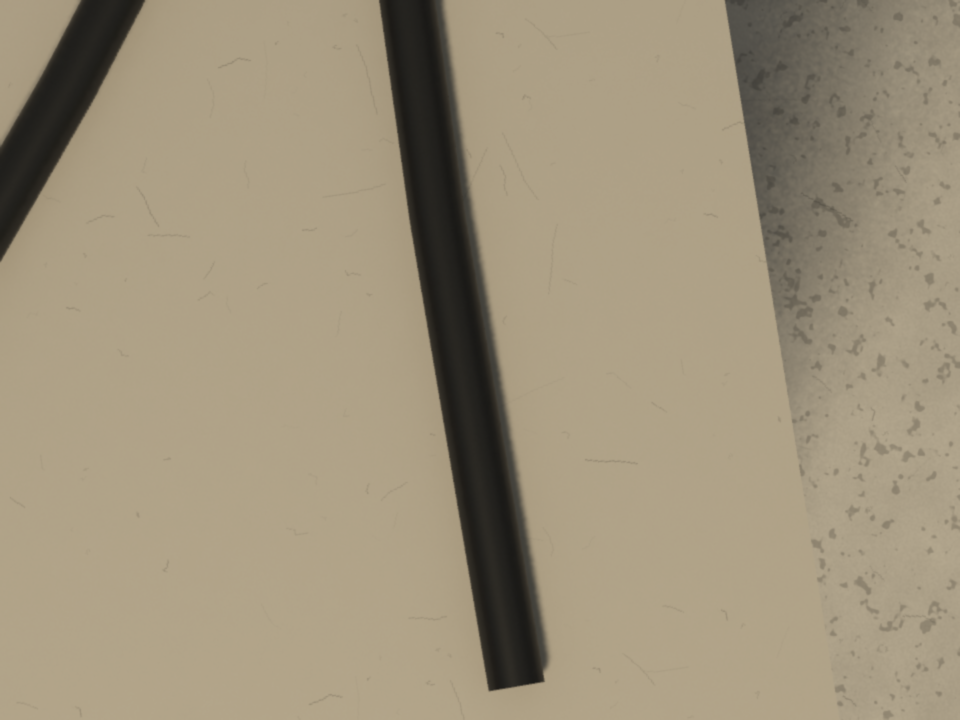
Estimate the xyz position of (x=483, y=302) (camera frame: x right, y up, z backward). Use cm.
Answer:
(0.0, 0.7, -36.4)

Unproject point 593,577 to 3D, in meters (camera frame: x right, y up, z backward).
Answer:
(0.013, -0.024, -0.361)

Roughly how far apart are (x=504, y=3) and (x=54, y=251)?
5.9 centimetres

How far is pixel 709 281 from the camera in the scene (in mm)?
365

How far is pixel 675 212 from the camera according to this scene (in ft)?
1.199

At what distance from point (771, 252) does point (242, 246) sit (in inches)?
22.64

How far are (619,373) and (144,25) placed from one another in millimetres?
67

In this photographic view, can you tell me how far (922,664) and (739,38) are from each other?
18.8cm

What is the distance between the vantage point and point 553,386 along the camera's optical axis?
363mm

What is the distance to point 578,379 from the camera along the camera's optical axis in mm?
363

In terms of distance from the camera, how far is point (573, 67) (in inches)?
14.46

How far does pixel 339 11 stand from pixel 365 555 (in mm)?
62

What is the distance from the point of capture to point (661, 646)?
0.360 meters

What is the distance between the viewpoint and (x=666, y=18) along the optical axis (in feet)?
1.207

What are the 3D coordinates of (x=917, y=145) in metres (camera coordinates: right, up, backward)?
(0.127, 0.062, -0.932)

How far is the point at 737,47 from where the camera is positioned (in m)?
0.935

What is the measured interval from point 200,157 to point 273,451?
0.035 meters

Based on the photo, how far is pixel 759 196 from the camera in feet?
3.053
